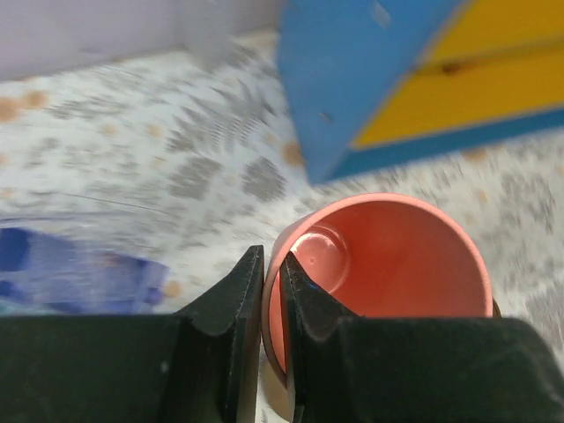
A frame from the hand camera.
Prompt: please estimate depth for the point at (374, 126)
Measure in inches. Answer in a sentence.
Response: The distance from the camera to the point at (374, 126) is 13.2 inches.

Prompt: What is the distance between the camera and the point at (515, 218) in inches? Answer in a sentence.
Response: In this image, the depth of the point at (515, 218) is roughly 19.2 inches.

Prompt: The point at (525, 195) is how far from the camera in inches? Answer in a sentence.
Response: In camera coordinates, the point at (525, 195) has a depth of 19.5 inches.

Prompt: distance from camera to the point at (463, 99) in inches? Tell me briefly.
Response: The depth of the point at (463, 99) is 13.8 inches.

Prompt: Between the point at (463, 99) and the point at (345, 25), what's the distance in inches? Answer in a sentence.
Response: The point at (463, 99) and the point at (345, 25) are 6.7 inches apart.

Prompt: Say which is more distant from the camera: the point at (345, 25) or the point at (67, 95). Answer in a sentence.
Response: Seen from the camera, of the point at (345, 25) and the point at (67, 95) the further one is the point at (67, 95).

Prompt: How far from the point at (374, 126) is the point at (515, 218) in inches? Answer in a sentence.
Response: From the point at (515, 218) to the point at (374, 126) it is 11.9 inches.

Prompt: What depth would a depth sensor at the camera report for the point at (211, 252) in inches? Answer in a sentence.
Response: In this image, the depth of the point at (211, 252) is roughly 17.2 inches.

